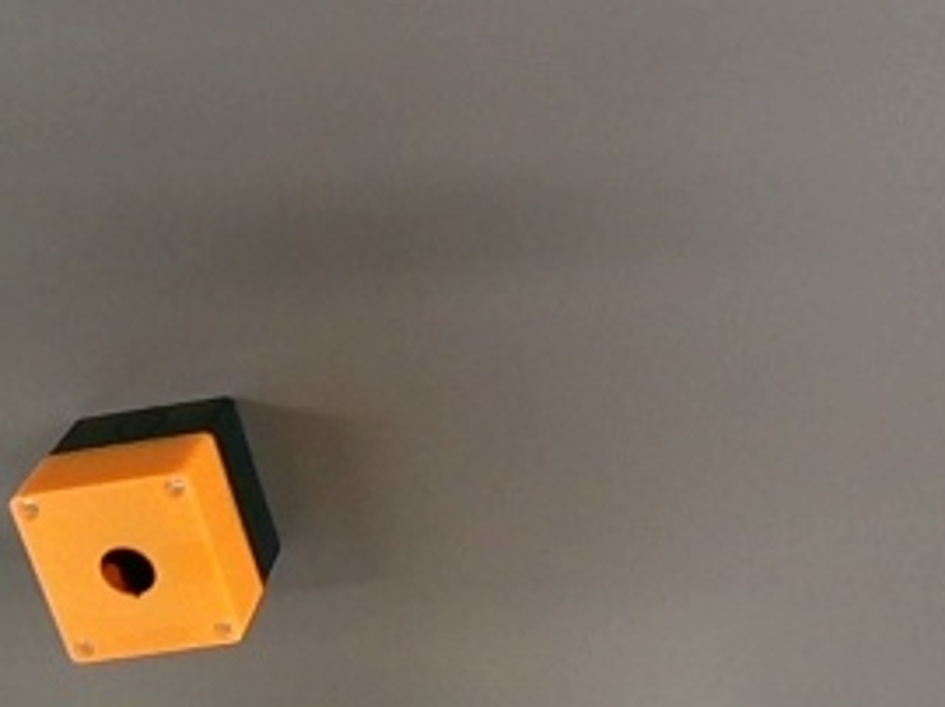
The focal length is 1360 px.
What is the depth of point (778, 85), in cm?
50.3
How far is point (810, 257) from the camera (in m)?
0.527
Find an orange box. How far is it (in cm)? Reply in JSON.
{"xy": [141, 519], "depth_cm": 50.8}
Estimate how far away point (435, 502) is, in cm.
57.3
